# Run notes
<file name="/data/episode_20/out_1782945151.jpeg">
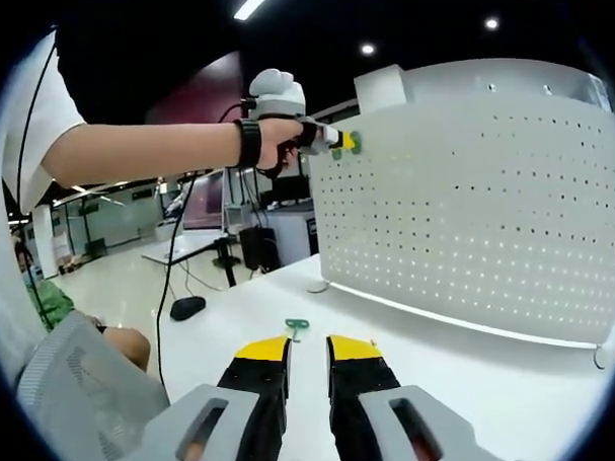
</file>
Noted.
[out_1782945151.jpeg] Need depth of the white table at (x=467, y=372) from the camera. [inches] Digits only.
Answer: 7.0
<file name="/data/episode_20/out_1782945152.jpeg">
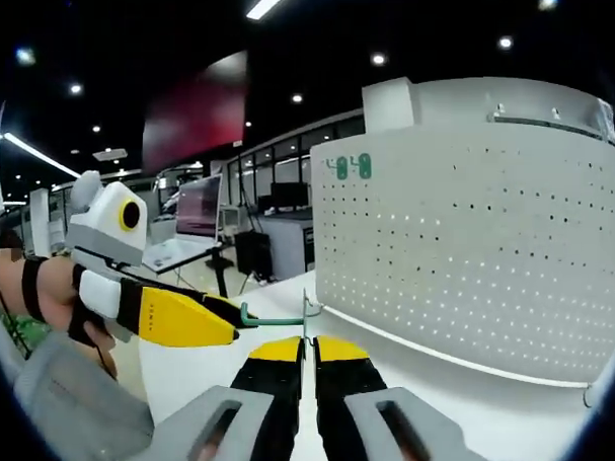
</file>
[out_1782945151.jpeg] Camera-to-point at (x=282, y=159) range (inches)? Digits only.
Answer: 11.4
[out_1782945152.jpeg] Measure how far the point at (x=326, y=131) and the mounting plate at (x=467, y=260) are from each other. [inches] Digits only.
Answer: 170.6
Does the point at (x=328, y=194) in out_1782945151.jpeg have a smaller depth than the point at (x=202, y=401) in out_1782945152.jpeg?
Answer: nope
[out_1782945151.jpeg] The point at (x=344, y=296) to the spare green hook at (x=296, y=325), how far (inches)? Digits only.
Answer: 5.7
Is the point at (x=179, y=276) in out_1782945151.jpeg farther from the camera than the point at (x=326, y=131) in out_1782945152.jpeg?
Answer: nope
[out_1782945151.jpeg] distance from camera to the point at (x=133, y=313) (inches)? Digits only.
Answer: 66.1
